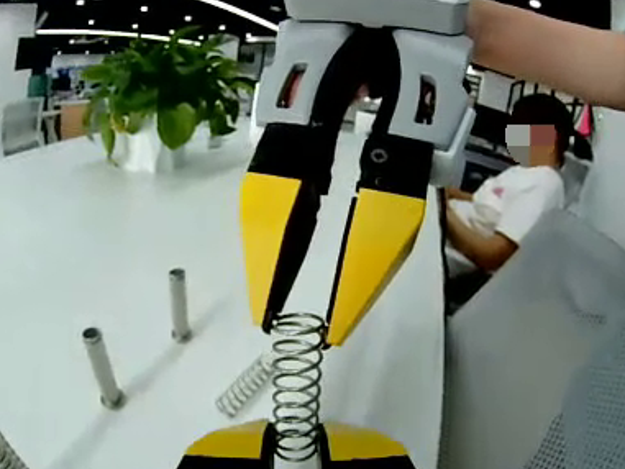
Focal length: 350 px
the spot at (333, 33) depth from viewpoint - 0.130 meters
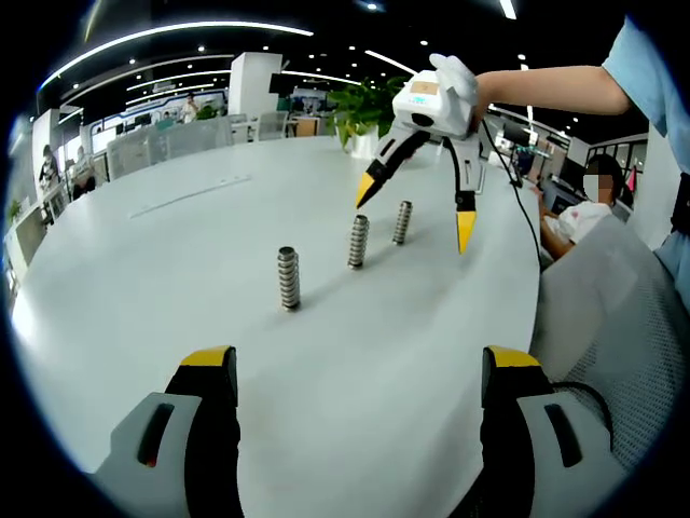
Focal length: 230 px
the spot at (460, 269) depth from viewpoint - 0.261 meters
